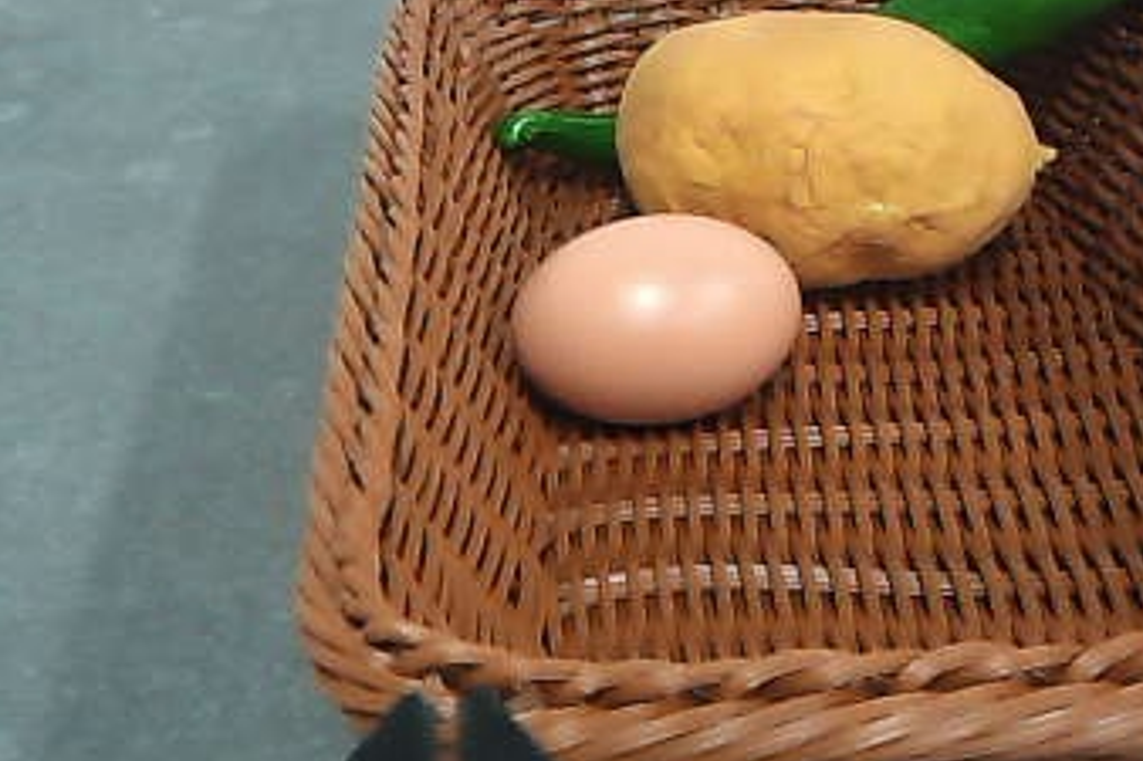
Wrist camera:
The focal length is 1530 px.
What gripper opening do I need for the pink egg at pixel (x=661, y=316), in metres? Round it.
0.06 metres
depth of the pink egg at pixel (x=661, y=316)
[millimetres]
304 millimetres
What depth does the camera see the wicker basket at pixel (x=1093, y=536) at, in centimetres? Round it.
29 centimetres
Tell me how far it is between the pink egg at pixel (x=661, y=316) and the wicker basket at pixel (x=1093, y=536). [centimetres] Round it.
9 centimetres
